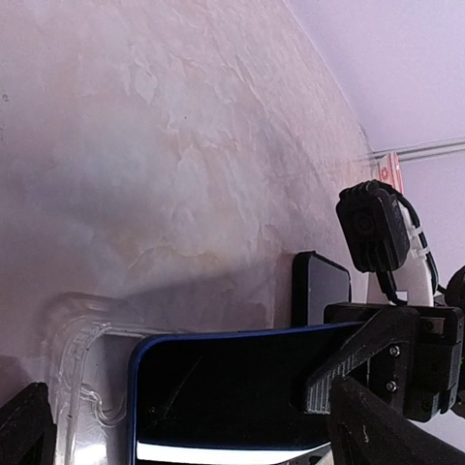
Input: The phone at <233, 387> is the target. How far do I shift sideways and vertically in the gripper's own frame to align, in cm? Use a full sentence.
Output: Aligning the claw with the phone at <233, 387> in the end effector's frame takes 1.8 centimeters to the right and 2.7 centimeters down.
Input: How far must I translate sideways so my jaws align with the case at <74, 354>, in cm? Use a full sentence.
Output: Seen from the wrist camera, the case at <74, 354> is offset from the fingertips by 4.0 centimeters to the left.
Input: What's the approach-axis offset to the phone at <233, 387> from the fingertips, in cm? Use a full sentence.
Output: The along-axis distance from the fingertips to the phone at <233, 387> works out to 2.6 centimeters.
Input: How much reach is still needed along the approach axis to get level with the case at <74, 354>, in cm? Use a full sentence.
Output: Moving straight along its axis, the tool tip reaches the level of the case at <74, 354> after 1.7 centimeters.
